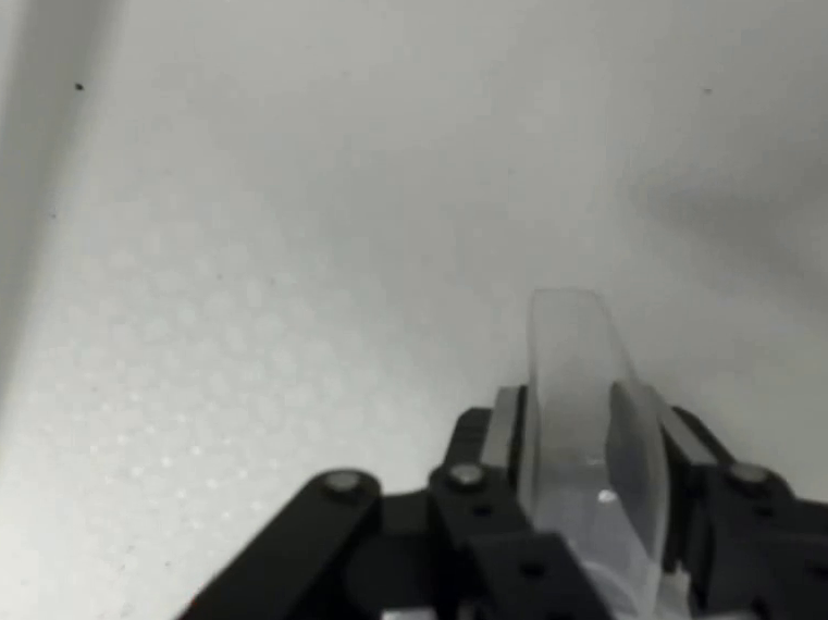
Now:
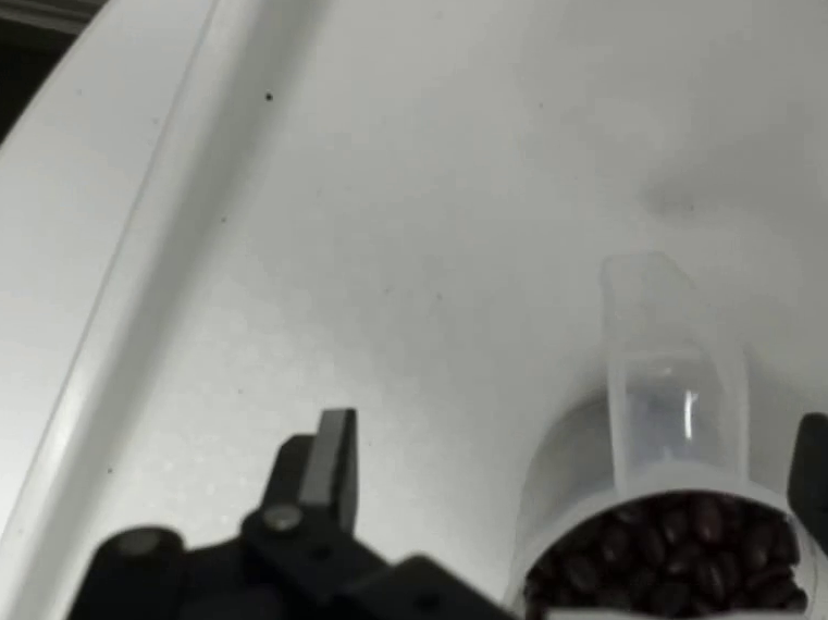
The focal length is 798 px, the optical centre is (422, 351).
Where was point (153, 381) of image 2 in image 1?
[9, 381]
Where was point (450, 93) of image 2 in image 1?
[255, 67]
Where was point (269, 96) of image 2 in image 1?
[79, 86]
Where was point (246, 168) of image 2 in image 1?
[67, 160]
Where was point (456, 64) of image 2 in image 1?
[256, 37]
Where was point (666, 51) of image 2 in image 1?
[467, 5]
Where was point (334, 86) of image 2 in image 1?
[141, 69]
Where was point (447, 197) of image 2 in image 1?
[265, 176]
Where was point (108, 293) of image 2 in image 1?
out of view
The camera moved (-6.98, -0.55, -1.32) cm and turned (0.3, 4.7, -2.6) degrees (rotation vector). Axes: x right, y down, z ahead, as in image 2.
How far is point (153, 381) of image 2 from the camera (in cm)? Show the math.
Match in image 1: (9, 381)
Lens distortion: small
Without the rotation = (9, 381) rotated by (-0.3, -4.7, 2.6) degrees = (-79, 366)
Shift in x = -79 − 153 = -232 px
Pixels from centre = -79 − 422 = -501 px
Depth = (focal length × move right − pixels from centre × move ahead) ÷ shift = (798 × (-6.98) − (-501) × (-1.32)) ÷ (-232) = (-5570.04 − 661.32) ÷ (-232) = -6231.36 ÷ (-232) = 26.9 cm
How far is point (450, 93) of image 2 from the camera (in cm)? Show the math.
Match in image 1: (255, 67)
Lens distortion: small
Without the rotation = (255, 67) rotated by (-0.3, -4.7, 2.6) degrees = (199, 57)
Shift in x = 199 − 450 = -251 px
Pixels from centre = 199 − 422 = -223 px
Depth = (focal length × move right − pixels from centre × move ahead) ÷ shift = (798 × (-6.98) − (-223) × (-1.32)) ÷ (-251) = (-5570.04 − 294.36) ÷ (-251) = -5864.4 ÷ (-251) = 23.4 cm
